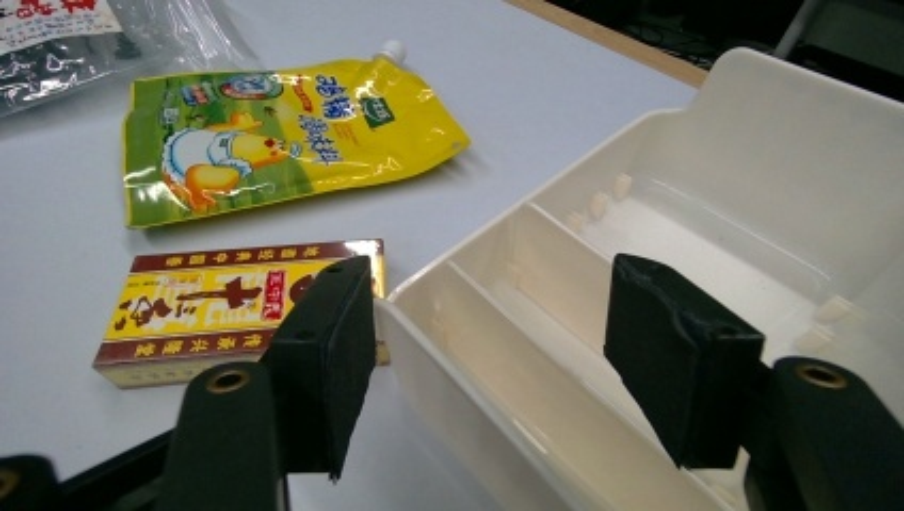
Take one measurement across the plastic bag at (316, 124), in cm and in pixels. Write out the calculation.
Physical size: about 19.8 cm
Edges: (126, 156), (439, 104)
Size in the image = sqrt((439 - 126)^2 + (156 - 104)^2) = 317 px
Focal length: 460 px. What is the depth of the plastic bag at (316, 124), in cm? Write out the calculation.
Depth = focal length * physical size / size in the image = 460 * 19.8 / 317 = 28.7 cm
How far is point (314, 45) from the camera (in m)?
0.400
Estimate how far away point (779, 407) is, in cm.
6.3
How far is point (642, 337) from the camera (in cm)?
8.6
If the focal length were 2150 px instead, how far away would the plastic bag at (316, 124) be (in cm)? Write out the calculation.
Depth = focal length * physical size / size in the image = 2150 * 19.8 / 317 = 134.3 cm
